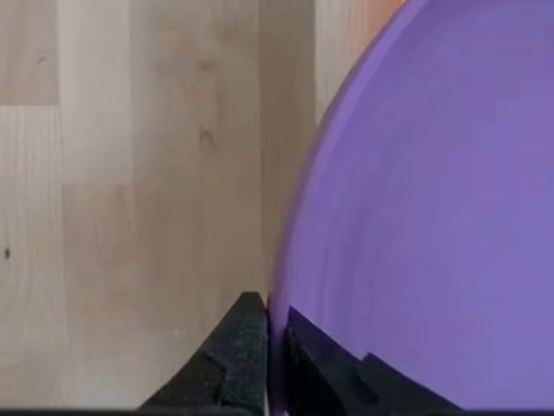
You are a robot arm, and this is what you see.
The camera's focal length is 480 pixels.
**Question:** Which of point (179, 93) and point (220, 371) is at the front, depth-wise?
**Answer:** Point (220, 371).

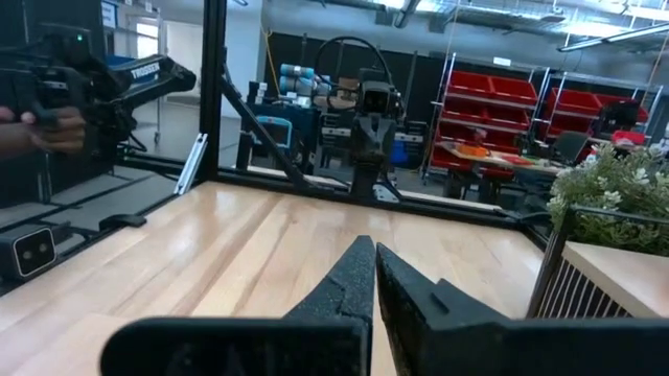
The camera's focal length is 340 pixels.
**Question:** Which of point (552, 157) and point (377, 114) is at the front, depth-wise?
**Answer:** Point (377, 114).

